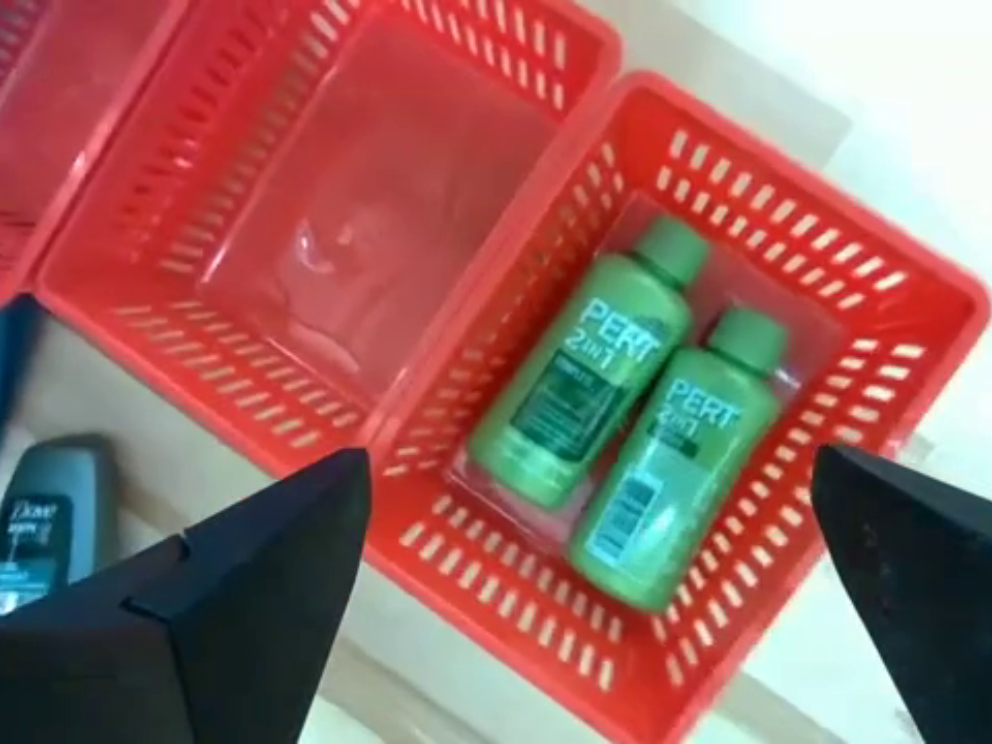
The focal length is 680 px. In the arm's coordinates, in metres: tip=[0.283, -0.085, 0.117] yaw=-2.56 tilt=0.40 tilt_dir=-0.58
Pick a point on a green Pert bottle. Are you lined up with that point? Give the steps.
Green Pert bottle: at (544, 430)
Spot straight below the gripper: (631, 431)
Offset right in the picture ≈ -0.026 m
Offset up in the picture ≈ 0.000 m
Picture right, in the arm's axes = (cos(yaw), sin(yaw)) = (cos(-2.56), sin(-2.56)) = (-0.836, -0.549)
Picture up, in the arm's axes = (-sin(yaw), cos(yaw)) = (0.549, -0.836)
Move = offset right * picture right + offset up * picture up = -0.026 * (-0.836, -0.549) + 0.000 * (0.549, -0.836) = (0.022, 0.014) m
Goal = tip + move = (0.283, -0.085) + (0.022, 0.014) = (0.305, -0.071) m
Length of the move = sqrt(0.022^2 + 0.014^2) = 0.026 m
Lined up (within 0.02 m)? 0.026 >= 0.02, so no
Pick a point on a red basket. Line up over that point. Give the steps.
Red basket: at (633, 668)
Spot straight below the gripper: (631, 431)
Offset right in the picture ≈ 0.001 m
Offset up in the picture ≈ -0.073 m
Picture right, in the arm's axes = (cos(yaw), sin(yaw)) = (cos(-2.56), sin(-2.56)) = (-0.836, -0.549)
Picture up, in the arm's axes = (-sin(yaw), cos(yaw)) = (0.549, -0.836)
Move = offset right * picture right + offset up * picture up = 0.001 * (-0.836, -0.549) + (-0.073) * (0.549, -0.836) = (-0.041, 0.060) m
Goal = tip + move = (0.283, -0.085) + (-0.041, 0.060) = (0.242, -0.025) m
Length of the move = sqrt((-0.041)^2 + 0.060^2) = 0.073 m
Lined up before the move (within 0.02 m)? 0.073 >= 0.02, so no
